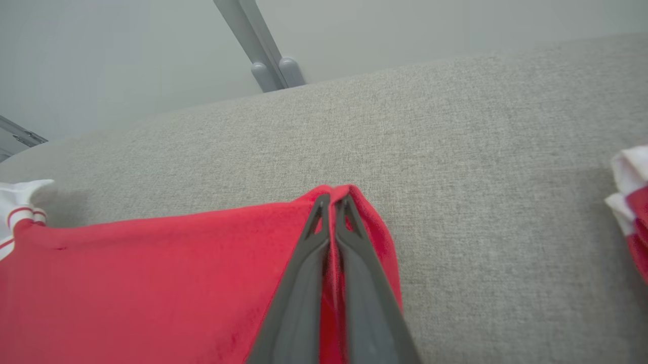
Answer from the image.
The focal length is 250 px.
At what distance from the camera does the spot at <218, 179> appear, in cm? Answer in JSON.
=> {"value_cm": 19.8}
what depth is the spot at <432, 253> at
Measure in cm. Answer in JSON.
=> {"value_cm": 12.9}
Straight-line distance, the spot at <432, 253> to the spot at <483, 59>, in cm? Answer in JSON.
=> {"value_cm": 17.6}
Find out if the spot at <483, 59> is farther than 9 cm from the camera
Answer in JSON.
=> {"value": true}
